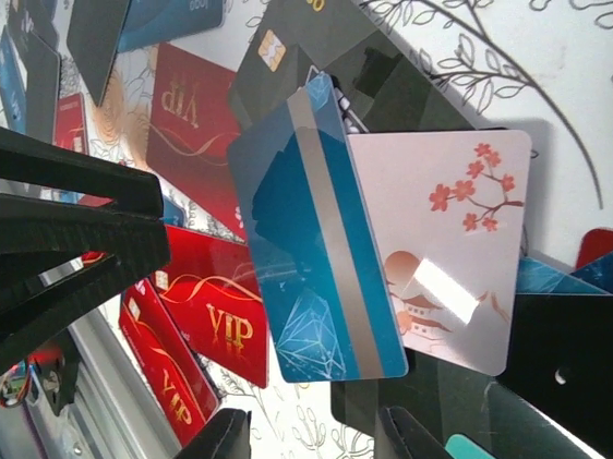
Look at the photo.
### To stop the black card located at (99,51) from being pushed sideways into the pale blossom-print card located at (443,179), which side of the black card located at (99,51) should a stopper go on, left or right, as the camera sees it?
right

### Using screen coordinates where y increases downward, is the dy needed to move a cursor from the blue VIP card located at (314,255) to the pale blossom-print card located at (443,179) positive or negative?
negative

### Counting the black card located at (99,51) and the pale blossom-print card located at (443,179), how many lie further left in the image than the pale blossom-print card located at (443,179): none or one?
one

